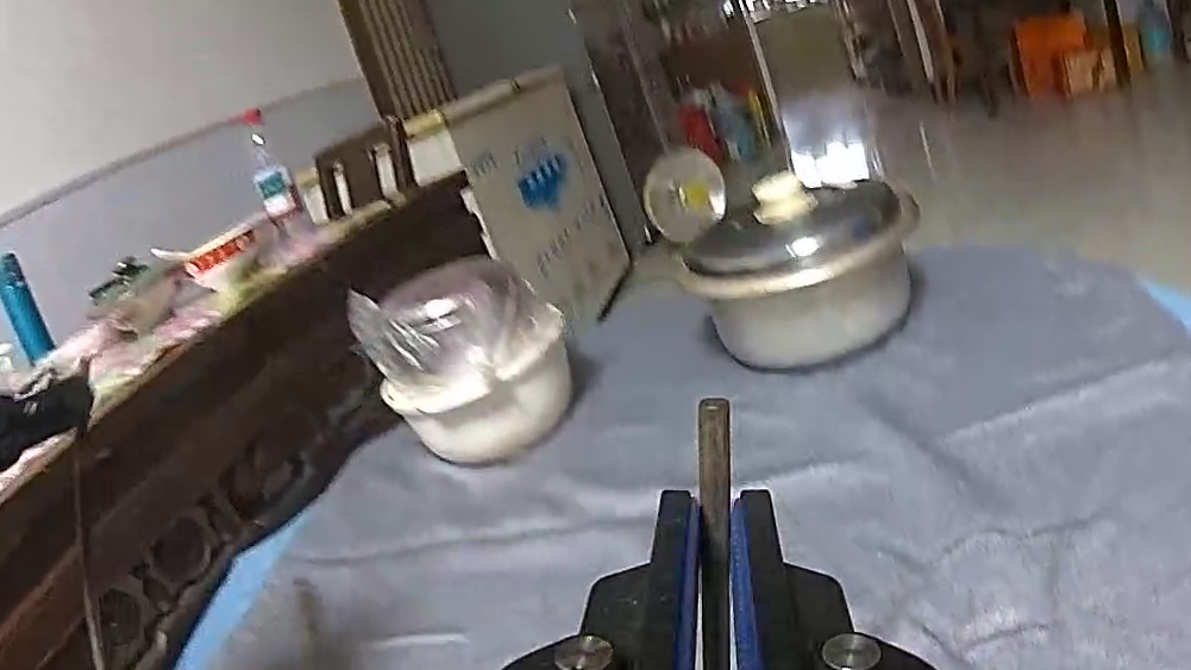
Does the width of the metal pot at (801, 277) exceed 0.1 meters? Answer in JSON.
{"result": true}
